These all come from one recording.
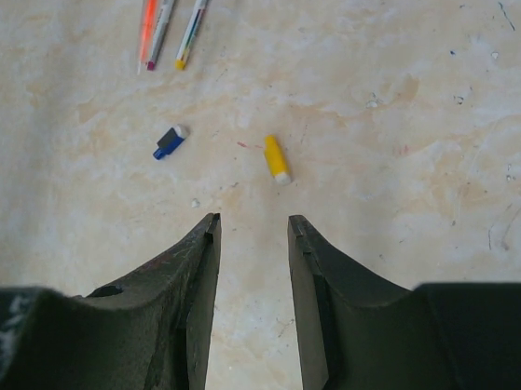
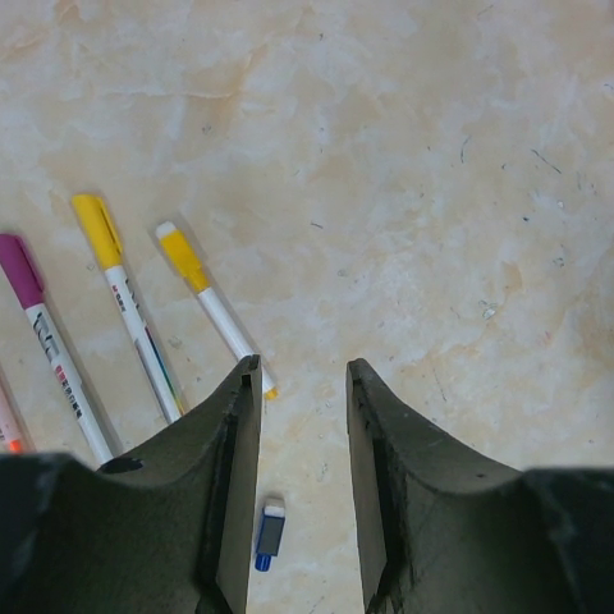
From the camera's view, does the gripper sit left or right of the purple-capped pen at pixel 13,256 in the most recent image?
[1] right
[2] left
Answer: [1]
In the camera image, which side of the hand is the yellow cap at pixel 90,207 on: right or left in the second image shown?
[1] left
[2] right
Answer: [1]
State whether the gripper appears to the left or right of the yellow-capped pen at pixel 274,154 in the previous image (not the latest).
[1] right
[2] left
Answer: [2]
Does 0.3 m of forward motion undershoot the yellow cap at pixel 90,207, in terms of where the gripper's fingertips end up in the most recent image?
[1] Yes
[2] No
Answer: [2]
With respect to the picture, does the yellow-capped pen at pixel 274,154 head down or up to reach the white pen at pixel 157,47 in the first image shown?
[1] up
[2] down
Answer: [1]
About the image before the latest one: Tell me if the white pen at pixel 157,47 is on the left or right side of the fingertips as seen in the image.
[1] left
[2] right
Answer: [1]
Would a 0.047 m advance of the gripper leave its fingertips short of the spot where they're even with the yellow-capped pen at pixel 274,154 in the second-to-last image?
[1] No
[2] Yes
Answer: [2]
